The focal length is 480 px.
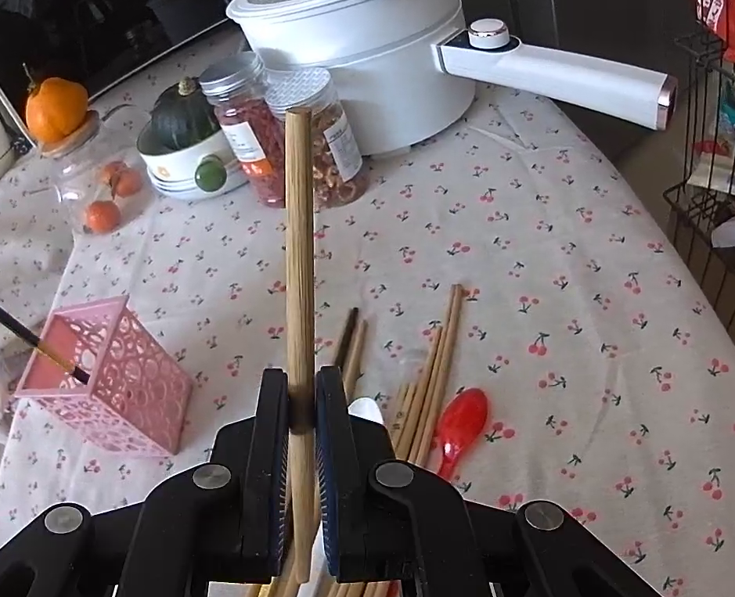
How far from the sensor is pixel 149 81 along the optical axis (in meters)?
0.593

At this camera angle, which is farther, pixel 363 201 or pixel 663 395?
pixel 363 201

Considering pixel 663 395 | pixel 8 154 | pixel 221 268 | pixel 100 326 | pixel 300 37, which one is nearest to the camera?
pixel 663 395

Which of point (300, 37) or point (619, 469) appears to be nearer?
point (619, 469)

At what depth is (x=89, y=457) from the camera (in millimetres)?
324

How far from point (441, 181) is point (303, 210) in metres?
0.330

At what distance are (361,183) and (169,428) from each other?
269 mm

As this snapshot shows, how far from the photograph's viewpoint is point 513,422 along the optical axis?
0.273 meters

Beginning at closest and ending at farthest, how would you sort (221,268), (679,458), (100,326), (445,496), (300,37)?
(445,496), (679,458), (100,326), (300,37), (221,268)

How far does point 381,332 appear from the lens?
0.342 meters

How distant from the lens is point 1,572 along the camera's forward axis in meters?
0.042

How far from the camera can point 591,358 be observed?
0.925 feet

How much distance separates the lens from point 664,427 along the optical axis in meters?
0.237

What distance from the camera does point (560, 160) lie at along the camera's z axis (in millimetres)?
401

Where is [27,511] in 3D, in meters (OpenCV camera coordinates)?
(-0.271, 0.185, 0.297)

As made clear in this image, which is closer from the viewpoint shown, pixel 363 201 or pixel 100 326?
pixel 100 326

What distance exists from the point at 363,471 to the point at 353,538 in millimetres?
14

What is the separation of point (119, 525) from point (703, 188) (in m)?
0.524

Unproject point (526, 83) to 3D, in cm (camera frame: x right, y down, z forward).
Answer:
(13.1, -16.6, 34.2)

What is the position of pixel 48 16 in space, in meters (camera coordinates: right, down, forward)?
(-0.391, -0.352, 0.430)

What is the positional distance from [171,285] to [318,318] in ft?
0.529

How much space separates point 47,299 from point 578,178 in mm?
747

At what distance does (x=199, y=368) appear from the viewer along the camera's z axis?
14.14 inches
